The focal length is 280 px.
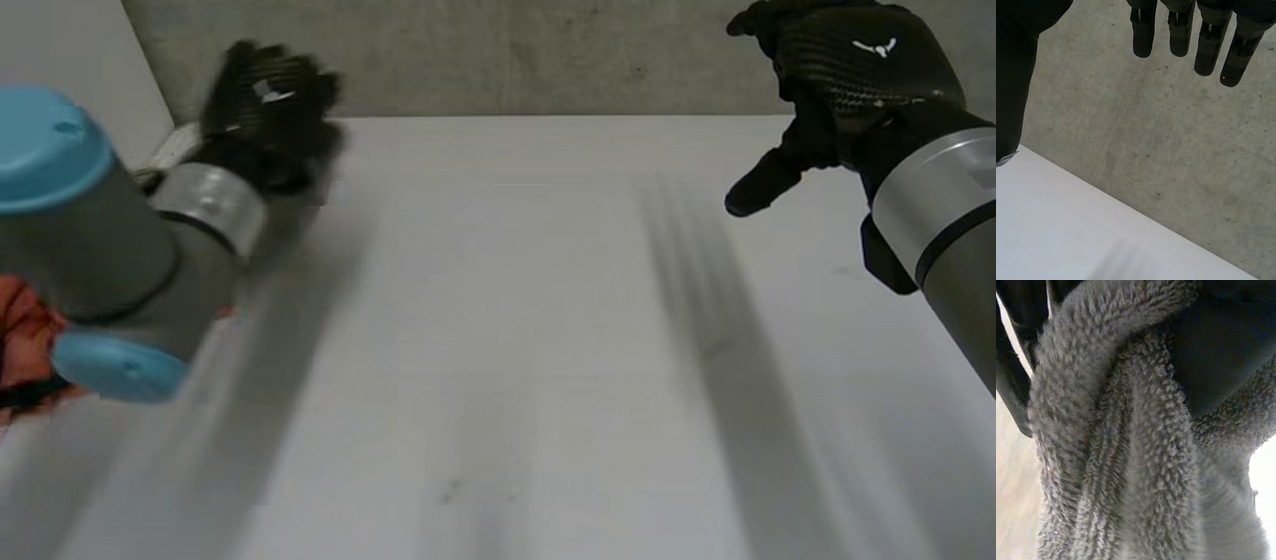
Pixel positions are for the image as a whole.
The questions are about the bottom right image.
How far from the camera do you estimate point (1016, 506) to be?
52.0 centimetres

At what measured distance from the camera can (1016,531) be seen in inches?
20.27

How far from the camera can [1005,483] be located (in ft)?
1.700

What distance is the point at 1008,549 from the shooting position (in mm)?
507

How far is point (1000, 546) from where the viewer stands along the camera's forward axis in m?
0.502

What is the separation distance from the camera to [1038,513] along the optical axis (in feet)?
1.740

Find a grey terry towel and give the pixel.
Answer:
[1122, 471]
